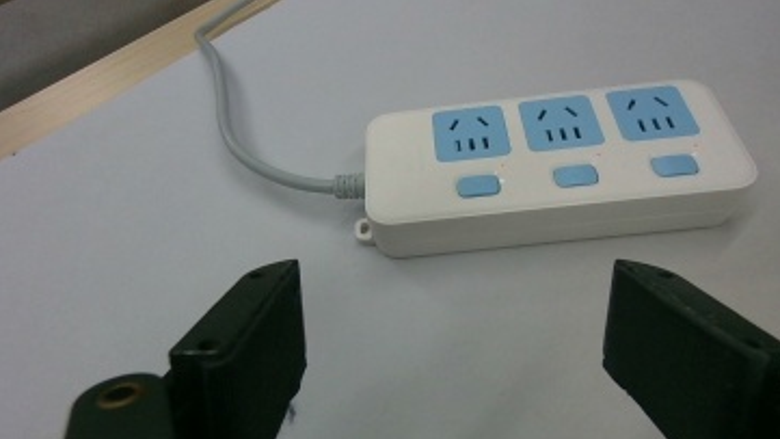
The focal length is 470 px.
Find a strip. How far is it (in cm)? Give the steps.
Position in the image: (560, 165)
Edge pixels: (365, 186), (744, 147)
Span in the image = sqrt((744 - 365)^2 + (186 - 147)^2) = 381 px
True span: about 16.8 cm
Depth = focal length * true span / span in the image = 470 * 16.8 / 381 = 20.7 cm
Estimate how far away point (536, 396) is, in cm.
18.4
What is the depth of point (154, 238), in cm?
24.7
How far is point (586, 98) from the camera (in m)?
0.227
